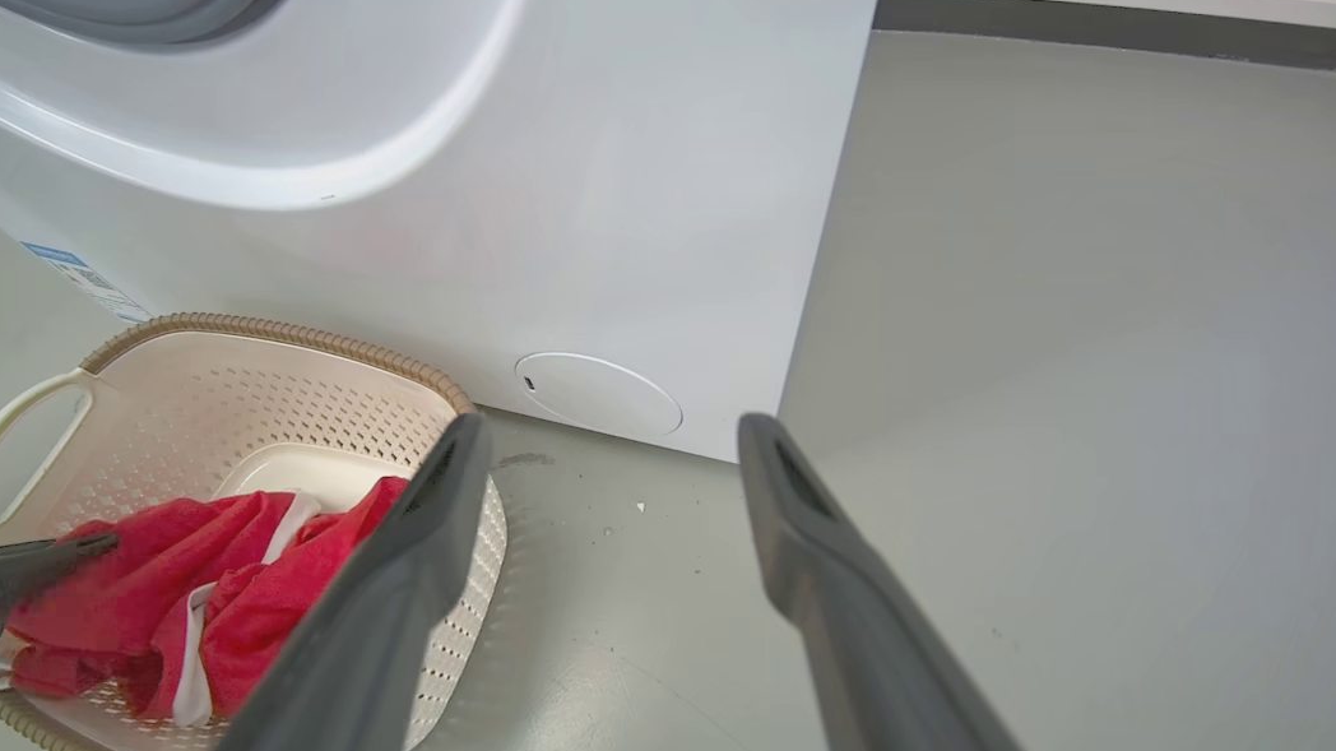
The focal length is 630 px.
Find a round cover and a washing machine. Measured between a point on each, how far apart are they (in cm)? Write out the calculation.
Round cover: pixel (597, 392), depth ≈ 42.2 cm
Washing machine: pixel (556, 172), depth ≈ 25.8 cm
Gap in the image plane ≈ 9.1 cm
Depth gap = 42.2 - 25.8 = 16.4 cm
Distance = √(gap in the image plane² + depth gap²) = √(9.1² + 16.4²) = 18.8 cm
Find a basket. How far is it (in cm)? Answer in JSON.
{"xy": [301, 416], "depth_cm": 50.7}
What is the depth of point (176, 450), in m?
0.478
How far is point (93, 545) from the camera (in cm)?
35.3
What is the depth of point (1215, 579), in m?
0.401
